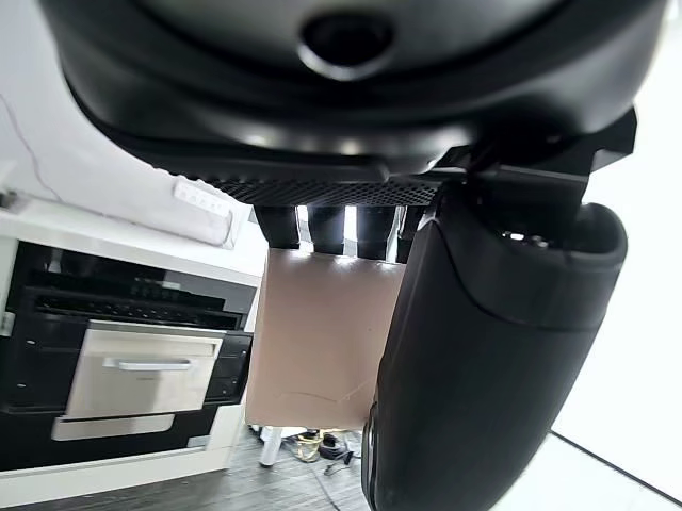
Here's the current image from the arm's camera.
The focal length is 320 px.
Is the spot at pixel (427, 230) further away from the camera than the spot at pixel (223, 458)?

no

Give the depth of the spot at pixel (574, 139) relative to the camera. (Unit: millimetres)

53

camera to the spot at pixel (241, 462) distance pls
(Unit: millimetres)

1236

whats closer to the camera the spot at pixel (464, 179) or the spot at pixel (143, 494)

spot at pixel (464, 179)

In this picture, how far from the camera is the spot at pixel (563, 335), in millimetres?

58

